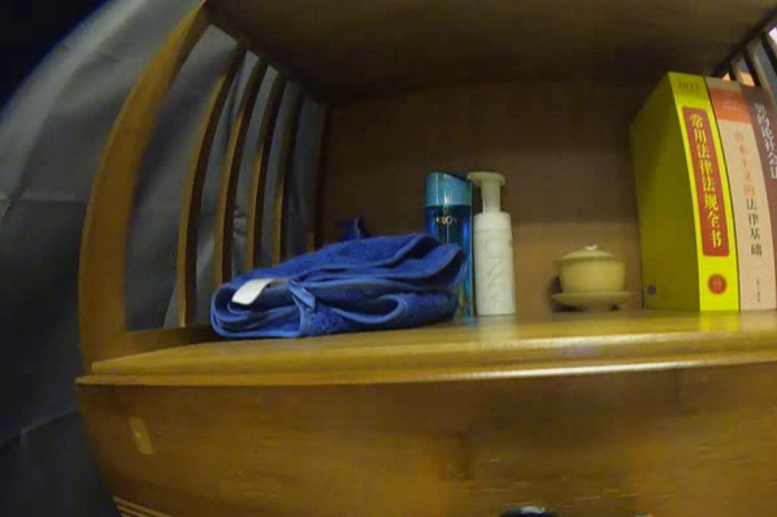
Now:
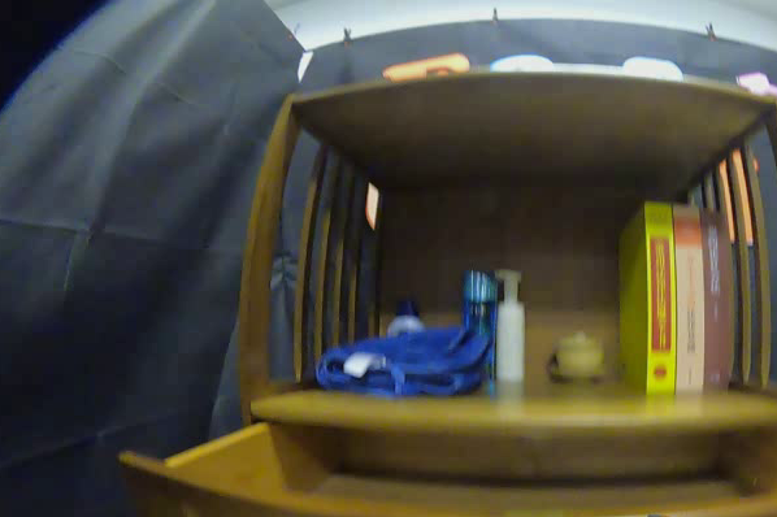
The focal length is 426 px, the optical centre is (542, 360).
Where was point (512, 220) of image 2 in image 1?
[489, 119]
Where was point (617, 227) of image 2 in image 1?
[627, 120]
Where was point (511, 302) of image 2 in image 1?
[491, 211]
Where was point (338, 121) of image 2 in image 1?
[260, 13]
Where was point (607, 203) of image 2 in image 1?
[611, 98]
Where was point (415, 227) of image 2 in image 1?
[366, 144]
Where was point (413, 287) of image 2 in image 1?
[360, 206]
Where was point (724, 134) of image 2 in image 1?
[759, 4]
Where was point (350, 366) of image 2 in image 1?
[240, 297]
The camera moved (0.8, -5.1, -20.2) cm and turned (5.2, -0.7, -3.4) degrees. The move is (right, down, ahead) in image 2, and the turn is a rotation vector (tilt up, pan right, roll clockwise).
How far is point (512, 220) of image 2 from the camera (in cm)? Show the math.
Match in image 1: (489, 119)
Lens distortion: too large to triangulate
Depth: about 74.6 cm
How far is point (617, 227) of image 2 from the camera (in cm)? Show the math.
Match in image 1: (627, 120)
Lens distortion: too large to triangulate
Depth: about 74.2 cm
